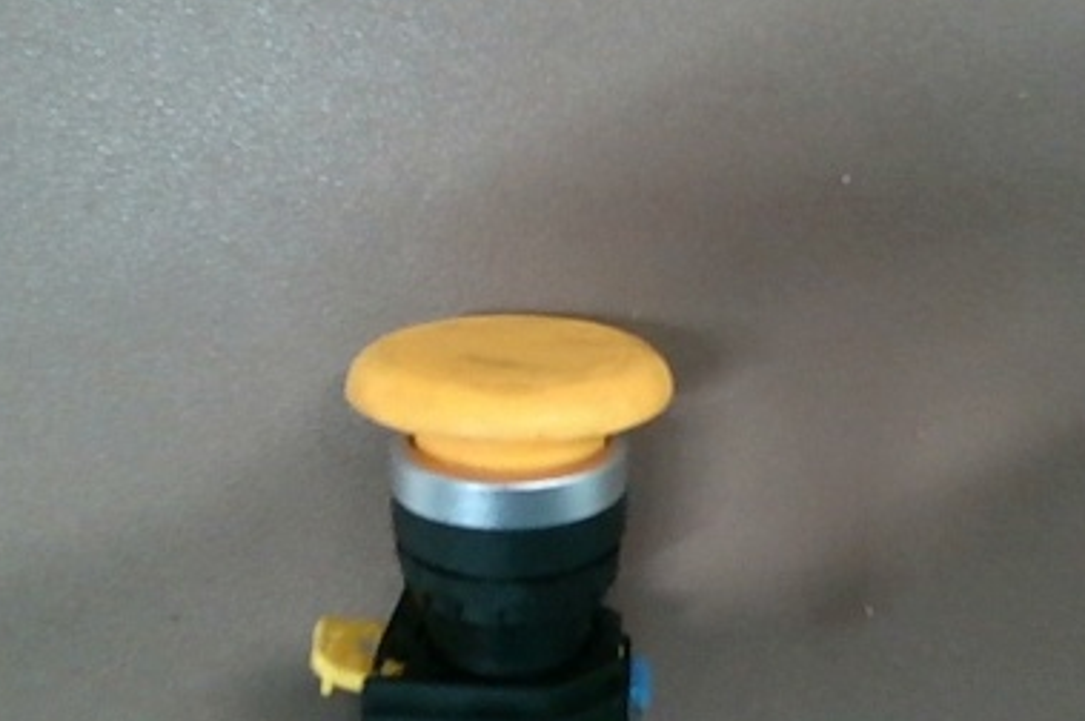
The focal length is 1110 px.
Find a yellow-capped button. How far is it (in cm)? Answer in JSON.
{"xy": [499, 396], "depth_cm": 12.7}
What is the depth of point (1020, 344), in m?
0.151
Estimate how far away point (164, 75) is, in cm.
14.4
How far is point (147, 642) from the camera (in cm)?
16.0
